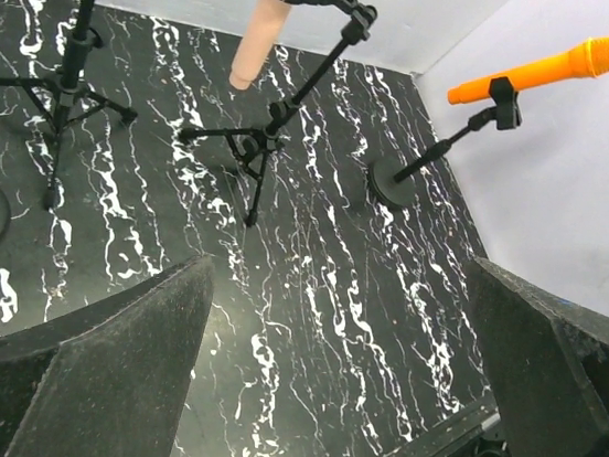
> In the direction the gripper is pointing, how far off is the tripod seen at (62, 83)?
Roughly 289 millimeters.
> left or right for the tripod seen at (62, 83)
Left for the tripod seen at (62, 83).
